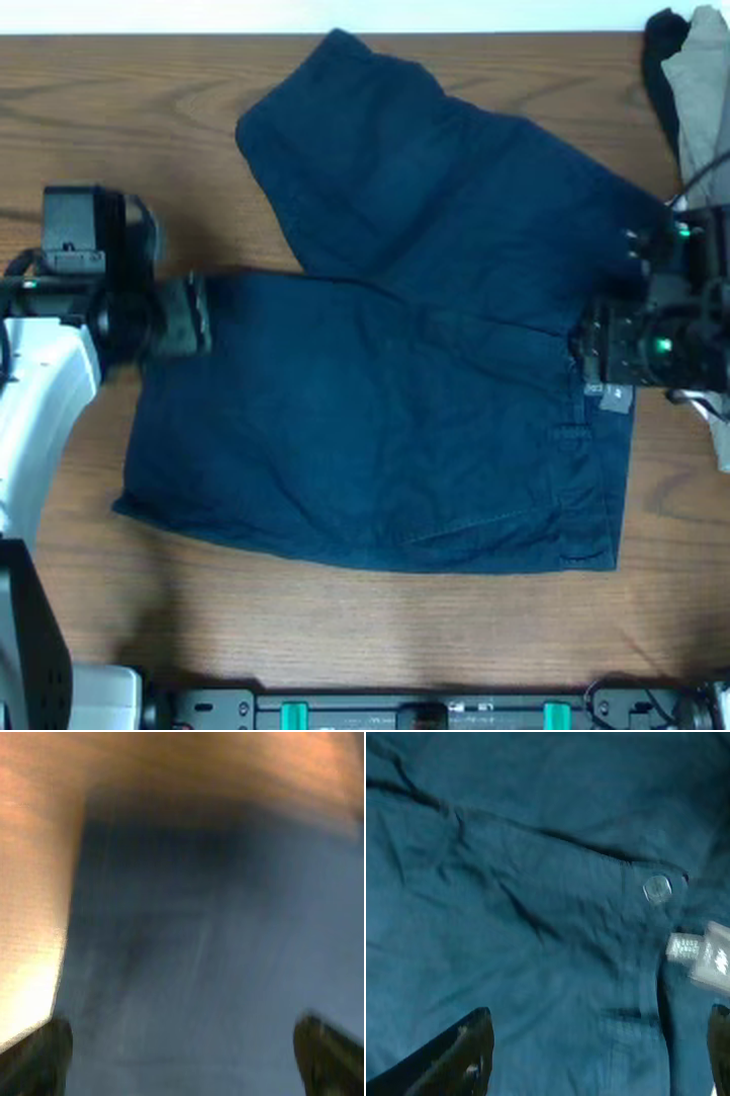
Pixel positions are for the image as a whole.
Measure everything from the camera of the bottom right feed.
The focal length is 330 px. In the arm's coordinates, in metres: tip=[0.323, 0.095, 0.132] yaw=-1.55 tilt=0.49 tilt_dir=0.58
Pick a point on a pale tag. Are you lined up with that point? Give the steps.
Pale tag: at (710, 954)
Spot straight below the gripper: (653, 959)
Offset right in the image ≈ 0.038 m
Offset up in the image ≈ 0.005 m
Image right, in the arm's axes = (cos(yaw), sin(yaw)) = (cos(-1.55), sin(-1.55)) = (0.021, -1.000)
Image up, in the arm's axes = (-sin(yaw), cos(yaw)) = (1.000, 0.021)
Move = offset right × image right + offset up × image up = 0.038 × (0.021, -1.000) + 0.005 × (1.000, 0.021) = (0.006, -0.038) m
Target = tip + move = (0.323, 0.095) + (0.006, -0.038) = (0.329, 0.057) m
Distance to move = √(0.006² + (-0.038)²) = 0.038 m
Lined up (within 0.02 m)? 0.038 ≥ 0.02, so no
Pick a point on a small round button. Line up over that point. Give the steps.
Small round button: at (656, 888)
Spot straight below the gripper: (653, 959)
Offset right in the image ≈ 0.002 m
Offset up in the image ≈ 0.050 m
Image right, in the arm's axes = (cos(yaw), sin(yaw)) = (cos(-1.55), sin(-1.55)) = (0.021, -1.000)
Image up, in the arm's axes = (-sin(yaw), cos(yaw)) = (1.000, 0.021)
Move = offset right × image right + offset up × image up = 0.002 × (0.021, -1.000) + 0.050 × (1.000, 0.021) = (0.050, -0.001) m
Target = tip + move = (0.323, 0.095) + (0.050, -0.001) = (0.373, 0.094) m
Distance to move = √(0.050² + (-0.001)²) = 0.050 m
Already lined up (within 0.02 m)? 0.050 ≥ 0.02, so no
